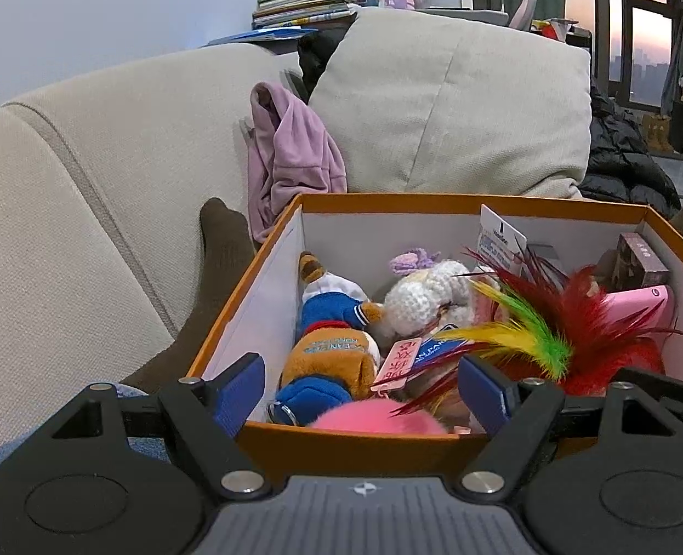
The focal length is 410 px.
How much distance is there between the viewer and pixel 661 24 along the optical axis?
2.239m

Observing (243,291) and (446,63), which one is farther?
(446,63)

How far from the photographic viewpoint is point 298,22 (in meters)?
0.999

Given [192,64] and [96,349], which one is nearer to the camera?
[96,349]

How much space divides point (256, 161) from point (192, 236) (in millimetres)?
170

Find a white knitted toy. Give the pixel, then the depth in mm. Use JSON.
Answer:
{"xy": [422, 299], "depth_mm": 260}

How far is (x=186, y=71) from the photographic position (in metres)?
0.473

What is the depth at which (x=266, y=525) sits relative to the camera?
0.052 metres

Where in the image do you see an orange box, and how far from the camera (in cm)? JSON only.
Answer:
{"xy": [472, 201], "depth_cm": 28.9}

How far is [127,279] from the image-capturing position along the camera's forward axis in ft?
1.061

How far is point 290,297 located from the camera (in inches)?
11.67

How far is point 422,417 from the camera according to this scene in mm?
175

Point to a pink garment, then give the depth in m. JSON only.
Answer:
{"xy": [291, 152], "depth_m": 0.477}

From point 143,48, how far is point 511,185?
69.7cm

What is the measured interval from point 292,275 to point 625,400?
0.249 m

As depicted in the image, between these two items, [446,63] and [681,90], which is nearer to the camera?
[446,63]

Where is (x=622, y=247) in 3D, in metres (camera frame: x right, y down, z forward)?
(0.225, -0.023, 0.271)

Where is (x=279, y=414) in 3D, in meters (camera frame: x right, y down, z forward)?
(-0.035, 0.077, 0.219)

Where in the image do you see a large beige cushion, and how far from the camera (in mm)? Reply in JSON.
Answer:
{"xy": [450, 102], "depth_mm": 503}

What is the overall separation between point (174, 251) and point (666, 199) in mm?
741

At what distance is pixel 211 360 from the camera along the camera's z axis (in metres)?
0.169
